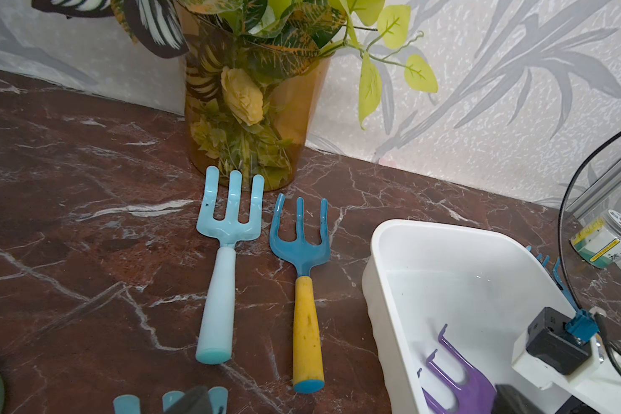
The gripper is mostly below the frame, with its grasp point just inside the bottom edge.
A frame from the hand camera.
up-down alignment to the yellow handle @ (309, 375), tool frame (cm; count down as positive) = 10.5
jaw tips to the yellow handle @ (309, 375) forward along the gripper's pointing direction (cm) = 9.4
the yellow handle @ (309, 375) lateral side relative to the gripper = left
